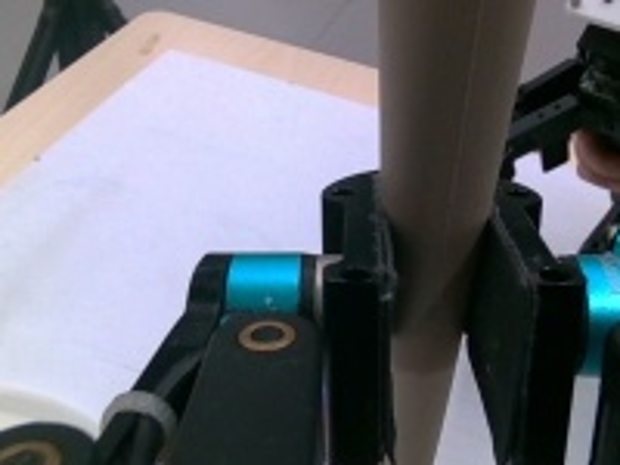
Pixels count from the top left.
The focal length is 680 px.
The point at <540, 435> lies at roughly 8 cm from the camera.
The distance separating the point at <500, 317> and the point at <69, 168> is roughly 47 cm.
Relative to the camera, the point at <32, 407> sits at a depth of 36 cm.
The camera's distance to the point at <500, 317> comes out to 9 cm.
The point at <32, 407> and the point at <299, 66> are 44 cm apart.
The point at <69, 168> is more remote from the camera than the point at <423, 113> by 43 cm.
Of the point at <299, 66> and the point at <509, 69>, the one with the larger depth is the point at <299, 66>.
